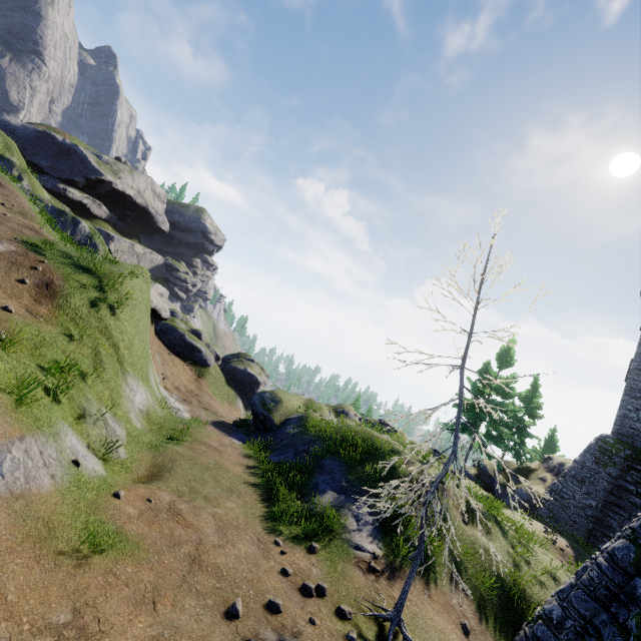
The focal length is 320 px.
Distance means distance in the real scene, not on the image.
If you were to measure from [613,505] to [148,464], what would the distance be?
2889cm

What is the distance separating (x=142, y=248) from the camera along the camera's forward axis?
6216cm

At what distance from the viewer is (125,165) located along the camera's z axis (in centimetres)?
5850

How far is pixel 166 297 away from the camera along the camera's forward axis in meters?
25.4

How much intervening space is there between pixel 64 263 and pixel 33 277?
7.51ft

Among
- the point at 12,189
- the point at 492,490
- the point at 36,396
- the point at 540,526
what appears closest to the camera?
the point at 36,396

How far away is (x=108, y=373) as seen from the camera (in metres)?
12.4

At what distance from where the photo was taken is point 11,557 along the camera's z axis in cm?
481

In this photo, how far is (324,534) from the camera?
31.3ft

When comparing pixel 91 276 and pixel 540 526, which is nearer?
pixel 91 276

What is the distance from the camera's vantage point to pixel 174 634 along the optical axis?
488cm

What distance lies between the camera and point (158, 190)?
64.6 metres

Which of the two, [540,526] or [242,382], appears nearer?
[540,526]

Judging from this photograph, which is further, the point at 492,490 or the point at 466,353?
the point at 492,490

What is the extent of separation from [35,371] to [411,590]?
1126 cm

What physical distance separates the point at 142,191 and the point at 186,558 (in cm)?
6772

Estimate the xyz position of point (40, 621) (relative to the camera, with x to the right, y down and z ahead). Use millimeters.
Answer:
(-3736, 4017, 4277)

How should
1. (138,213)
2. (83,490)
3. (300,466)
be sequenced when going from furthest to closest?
(138,213)
(300,466)
(83,490)

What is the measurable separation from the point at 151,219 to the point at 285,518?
67.8m

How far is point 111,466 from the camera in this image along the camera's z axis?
9305mm

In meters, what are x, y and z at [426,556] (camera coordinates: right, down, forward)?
(3.16, 7.05, 9.58)

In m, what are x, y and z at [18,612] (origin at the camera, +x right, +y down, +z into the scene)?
(-4.00, 3.87, 4.25)

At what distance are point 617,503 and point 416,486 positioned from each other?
981 inches
